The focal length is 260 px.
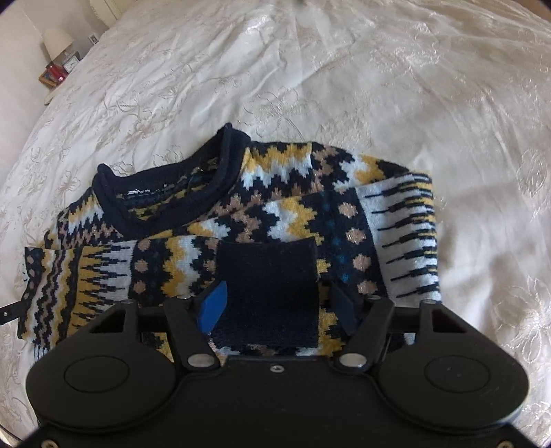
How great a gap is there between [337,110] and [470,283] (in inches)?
7.25

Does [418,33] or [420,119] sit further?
[418,33]

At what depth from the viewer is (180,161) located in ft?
0.79

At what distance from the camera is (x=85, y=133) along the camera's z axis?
33.4cm

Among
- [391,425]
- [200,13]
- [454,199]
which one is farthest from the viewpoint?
[200,13]

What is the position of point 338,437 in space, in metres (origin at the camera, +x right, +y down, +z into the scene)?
(0.011, 0.038, 0.034)

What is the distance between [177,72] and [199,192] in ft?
0.90

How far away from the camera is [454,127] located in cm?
17.3

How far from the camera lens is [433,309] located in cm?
7.5

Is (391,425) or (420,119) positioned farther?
(420,119)

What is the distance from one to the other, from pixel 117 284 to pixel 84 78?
767 mm

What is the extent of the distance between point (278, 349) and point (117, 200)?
22.5 cm

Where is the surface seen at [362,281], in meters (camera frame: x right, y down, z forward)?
(0.054, 0.036, 0.157)

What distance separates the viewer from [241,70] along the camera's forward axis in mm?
281

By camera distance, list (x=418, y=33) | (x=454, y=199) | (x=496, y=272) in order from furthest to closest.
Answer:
1. (x=418, y=33)
2. (x=454, y=199)
3. (x=496, y=272)

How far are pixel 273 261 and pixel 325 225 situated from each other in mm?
43

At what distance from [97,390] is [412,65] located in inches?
13.08

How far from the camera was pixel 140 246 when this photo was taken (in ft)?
0.61

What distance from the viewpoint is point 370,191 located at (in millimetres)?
174

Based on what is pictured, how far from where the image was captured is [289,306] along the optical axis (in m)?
0.15

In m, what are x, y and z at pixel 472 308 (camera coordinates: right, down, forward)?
(0.126, 0.055, 0.126)

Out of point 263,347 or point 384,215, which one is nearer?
point 263,347

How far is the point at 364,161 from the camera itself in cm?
18.7
